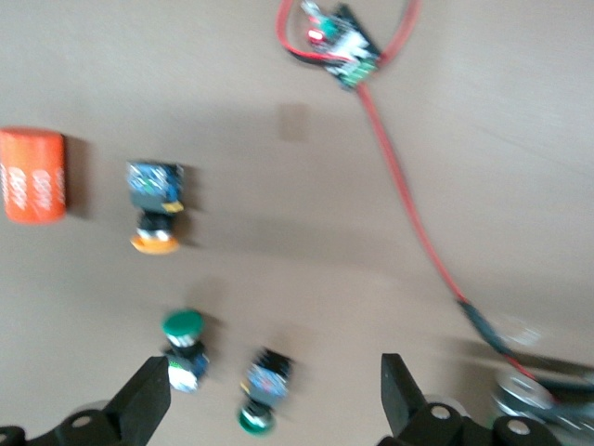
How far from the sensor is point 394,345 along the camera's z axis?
32.5 cm

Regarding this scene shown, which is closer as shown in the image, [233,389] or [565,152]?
[565,152]

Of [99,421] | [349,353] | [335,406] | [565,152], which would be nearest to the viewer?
[99,421]

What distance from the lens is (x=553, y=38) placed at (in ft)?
0.762

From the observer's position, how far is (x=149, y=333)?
1.283ft

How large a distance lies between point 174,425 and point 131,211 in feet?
0.864

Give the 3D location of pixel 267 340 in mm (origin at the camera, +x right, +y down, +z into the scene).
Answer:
(-32, 113, 358)

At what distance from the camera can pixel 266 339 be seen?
0.358 m

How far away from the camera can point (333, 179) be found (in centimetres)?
29.3

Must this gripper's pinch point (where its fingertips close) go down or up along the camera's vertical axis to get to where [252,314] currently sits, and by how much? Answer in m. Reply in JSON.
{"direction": "down", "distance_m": 0.023}

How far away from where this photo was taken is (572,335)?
0.284m

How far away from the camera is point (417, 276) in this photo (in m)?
0.301

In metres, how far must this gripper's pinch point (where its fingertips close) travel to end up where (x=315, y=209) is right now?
0.162

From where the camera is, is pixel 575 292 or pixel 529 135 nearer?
pixel 529 135

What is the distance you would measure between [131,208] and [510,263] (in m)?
0.340

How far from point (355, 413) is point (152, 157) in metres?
0.316

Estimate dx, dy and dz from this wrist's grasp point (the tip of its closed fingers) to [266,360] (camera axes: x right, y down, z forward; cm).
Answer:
(-2.2, 6.7, 18.5)

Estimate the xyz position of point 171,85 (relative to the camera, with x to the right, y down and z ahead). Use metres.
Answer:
(-0.109, -0.119, 0.302)

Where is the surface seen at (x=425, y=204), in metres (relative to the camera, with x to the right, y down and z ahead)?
(0.099, -0.017, 0.282)

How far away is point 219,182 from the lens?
318 millimetres

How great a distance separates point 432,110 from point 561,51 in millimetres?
84

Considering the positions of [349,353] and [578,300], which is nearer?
[578,300]

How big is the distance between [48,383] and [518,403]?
1.713 feet

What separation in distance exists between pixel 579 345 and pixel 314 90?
0.291m

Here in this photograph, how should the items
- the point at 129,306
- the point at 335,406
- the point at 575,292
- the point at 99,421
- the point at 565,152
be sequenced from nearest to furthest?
the point at 99,421, the point at 565,152, the point at 575,292, the point at 335,406, the point at 129,306

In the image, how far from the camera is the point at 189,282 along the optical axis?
1.176 ft

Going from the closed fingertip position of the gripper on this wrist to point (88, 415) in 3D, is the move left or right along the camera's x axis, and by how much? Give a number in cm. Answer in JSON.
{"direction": "left", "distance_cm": 5.2}
